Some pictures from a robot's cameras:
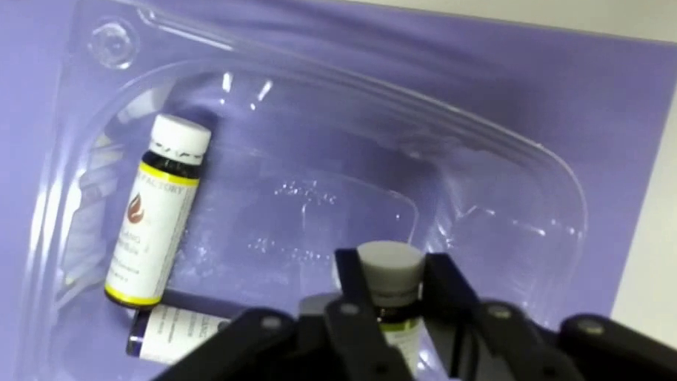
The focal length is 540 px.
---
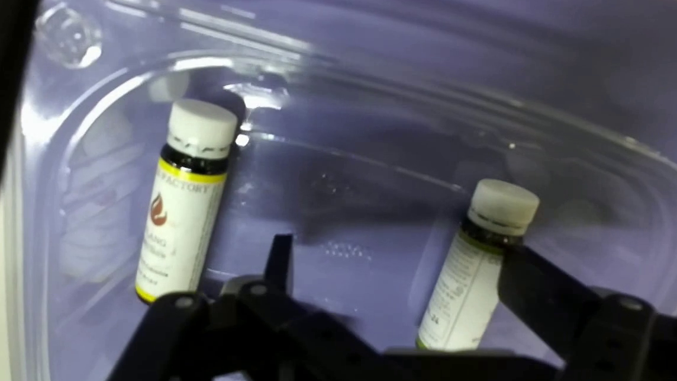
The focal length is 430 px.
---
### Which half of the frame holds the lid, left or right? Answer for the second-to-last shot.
left

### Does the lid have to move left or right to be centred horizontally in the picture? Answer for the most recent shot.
right

